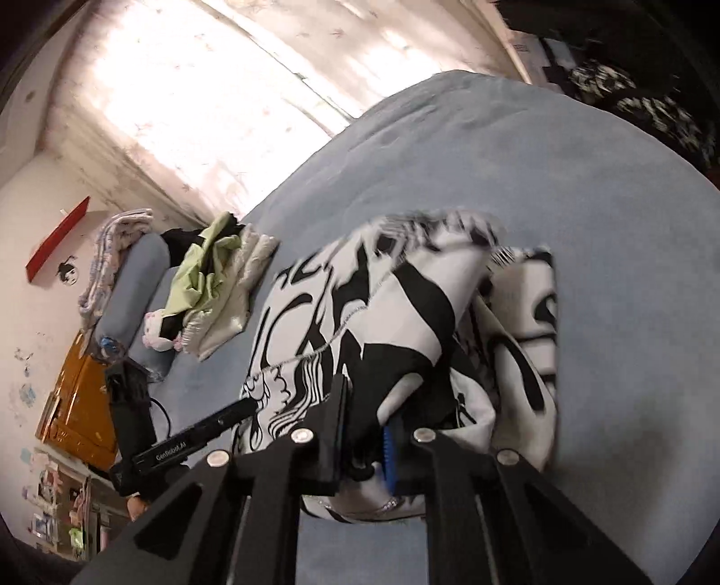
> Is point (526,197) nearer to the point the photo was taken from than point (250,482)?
nope
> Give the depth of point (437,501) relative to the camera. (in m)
0.05 m
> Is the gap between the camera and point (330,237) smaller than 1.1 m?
yep
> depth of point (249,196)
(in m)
1.30 m
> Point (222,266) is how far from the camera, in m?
0.54 m
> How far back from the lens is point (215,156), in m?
1.11 m
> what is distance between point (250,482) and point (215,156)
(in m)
1.51 m
